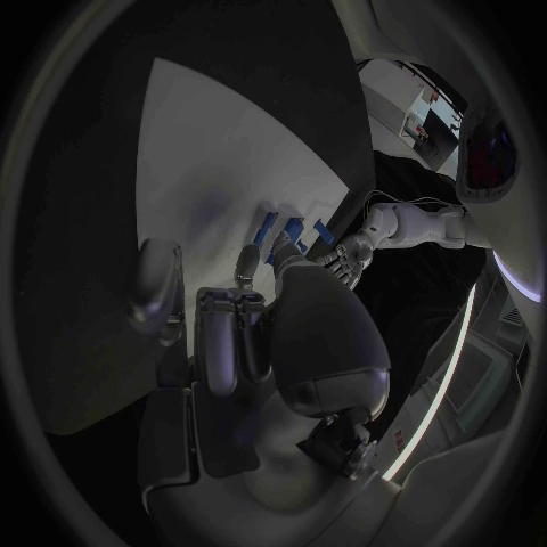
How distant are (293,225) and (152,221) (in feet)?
0.505

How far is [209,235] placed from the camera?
14.4cm

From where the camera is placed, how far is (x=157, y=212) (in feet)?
0.299

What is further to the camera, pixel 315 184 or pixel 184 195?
pixel 315 184

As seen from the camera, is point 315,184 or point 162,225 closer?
point 162,225

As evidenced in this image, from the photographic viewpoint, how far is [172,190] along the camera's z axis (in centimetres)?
9.1

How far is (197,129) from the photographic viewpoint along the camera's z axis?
74mm

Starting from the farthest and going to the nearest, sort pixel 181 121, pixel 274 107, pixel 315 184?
pixel 315 184, pixel 274 107, pixel 181 121

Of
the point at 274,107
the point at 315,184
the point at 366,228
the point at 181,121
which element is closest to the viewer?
the point at 181,121

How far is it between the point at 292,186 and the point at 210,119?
0.131 meters

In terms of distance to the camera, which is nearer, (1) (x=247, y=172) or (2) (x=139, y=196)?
(2) (x=139, y=196)

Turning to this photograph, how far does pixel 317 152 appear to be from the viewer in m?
0.171

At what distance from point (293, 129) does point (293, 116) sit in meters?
0.011

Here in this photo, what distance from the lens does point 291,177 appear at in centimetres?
17.3

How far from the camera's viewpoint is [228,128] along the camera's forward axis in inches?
3.44

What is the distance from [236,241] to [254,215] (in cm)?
3.3

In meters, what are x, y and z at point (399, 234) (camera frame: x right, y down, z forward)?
(0.394, -0.094, 0.362)

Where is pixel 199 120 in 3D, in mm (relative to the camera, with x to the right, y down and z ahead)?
(-43, -76, 71)

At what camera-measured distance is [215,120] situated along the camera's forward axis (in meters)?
0.077

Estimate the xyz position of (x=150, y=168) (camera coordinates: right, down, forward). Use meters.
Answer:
(-0.074, -0.052, 0.070)

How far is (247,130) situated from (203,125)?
0.120 ft

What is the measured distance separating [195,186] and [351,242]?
389 mm

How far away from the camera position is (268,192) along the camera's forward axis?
0.163m
